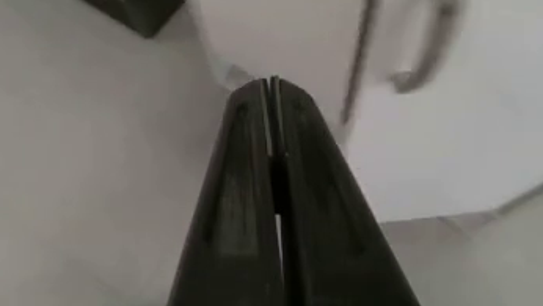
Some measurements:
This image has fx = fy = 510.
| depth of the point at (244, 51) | 80.9 centimeters |
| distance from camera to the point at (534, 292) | 86.8 centimeters |
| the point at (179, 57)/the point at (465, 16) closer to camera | the point at (465, 16) |
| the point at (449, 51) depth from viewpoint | 43.1 centimeters |
